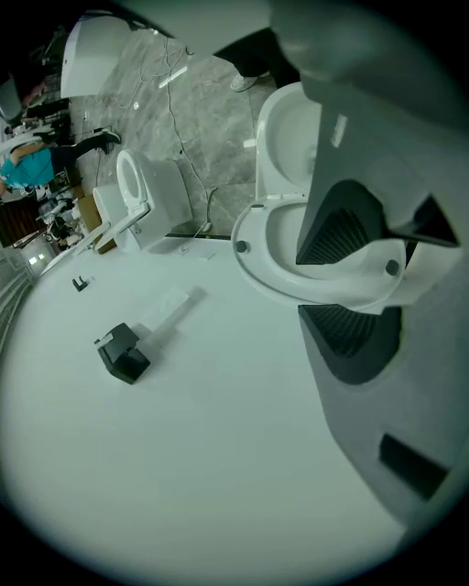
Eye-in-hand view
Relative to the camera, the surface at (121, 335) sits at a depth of 0.368 metres.
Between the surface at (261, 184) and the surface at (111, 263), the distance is 1.516 metres.
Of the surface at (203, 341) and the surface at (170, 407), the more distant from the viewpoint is the surface at (203, 341).
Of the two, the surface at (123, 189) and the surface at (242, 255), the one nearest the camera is the surface at (242, 255).
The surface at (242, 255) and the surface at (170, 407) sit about 0.433 metres from each other.
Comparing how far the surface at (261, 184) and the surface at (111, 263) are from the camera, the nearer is the surface at (261, 184).
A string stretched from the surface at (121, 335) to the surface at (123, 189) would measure 1.123 metres.
